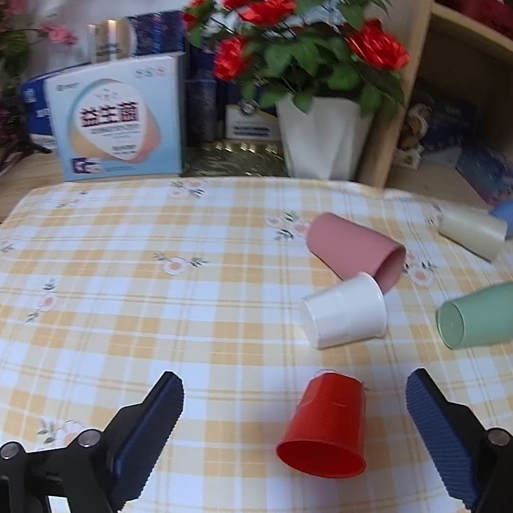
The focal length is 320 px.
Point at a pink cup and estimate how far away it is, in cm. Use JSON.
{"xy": [355, 252], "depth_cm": 32.9}
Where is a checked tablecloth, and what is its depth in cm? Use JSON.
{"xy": [100, 315], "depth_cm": 29.4}
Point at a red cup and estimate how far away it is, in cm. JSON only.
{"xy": [325, 428], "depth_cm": 19.1}
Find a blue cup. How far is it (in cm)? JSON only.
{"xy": [510, 216], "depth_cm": 47.7}
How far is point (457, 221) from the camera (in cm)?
44.3
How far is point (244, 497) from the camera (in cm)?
20.1
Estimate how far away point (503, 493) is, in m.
0.048
